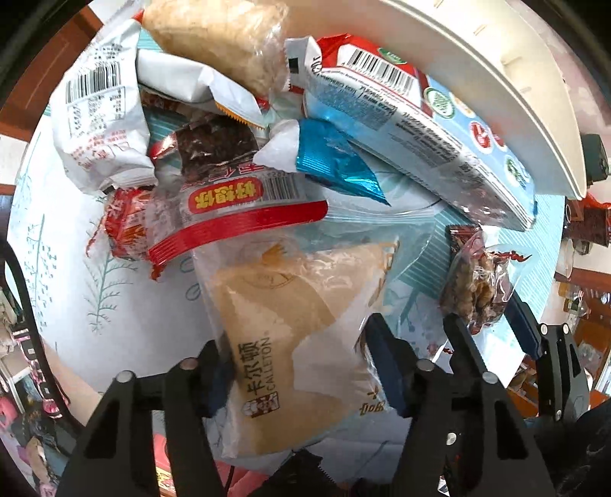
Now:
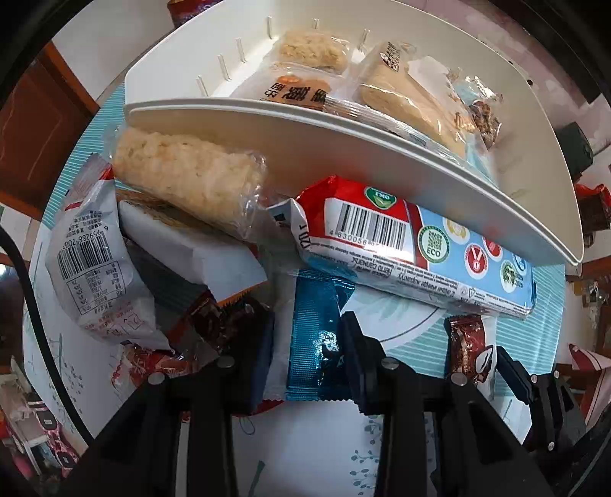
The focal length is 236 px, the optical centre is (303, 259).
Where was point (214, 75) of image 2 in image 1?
out of view
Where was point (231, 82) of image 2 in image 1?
out of view
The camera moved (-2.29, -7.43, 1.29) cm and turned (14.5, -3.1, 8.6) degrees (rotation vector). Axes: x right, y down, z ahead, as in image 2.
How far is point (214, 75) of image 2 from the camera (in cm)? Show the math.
Match in image 1: out of view, so can't triangulate
Depth by eye ≈ 16.0 cm
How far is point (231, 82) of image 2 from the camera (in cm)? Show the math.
Match in image 1: out of view, so can't triangulate
Depth by eye ≈ 17.2 cm
